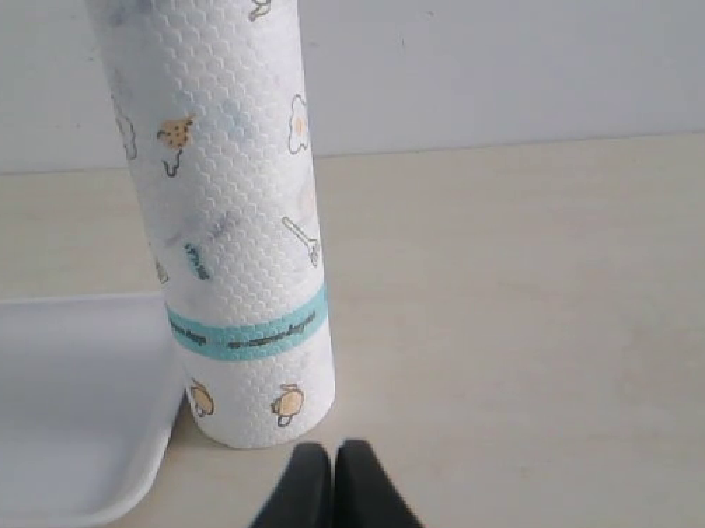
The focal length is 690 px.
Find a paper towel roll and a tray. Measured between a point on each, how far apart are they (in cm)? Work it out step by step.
Paper towel roll: at (203, 73), depth ~ 25.7 cm
Tray: at (35, 406), depth ~ 40.6 cm
Gap across the image ~ 19.2 cm
Depth gap = 40.6 - 25.7 = 14.9 cm
Distance = sqrt(gap across the image**2 + depth gap**2) = sqrt(19.2**2 + 14.9**2) = 24.3 cm
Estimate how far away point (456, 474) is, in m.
0.336
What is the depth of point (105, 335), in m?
0.458
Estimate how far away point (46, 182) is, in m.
0.694
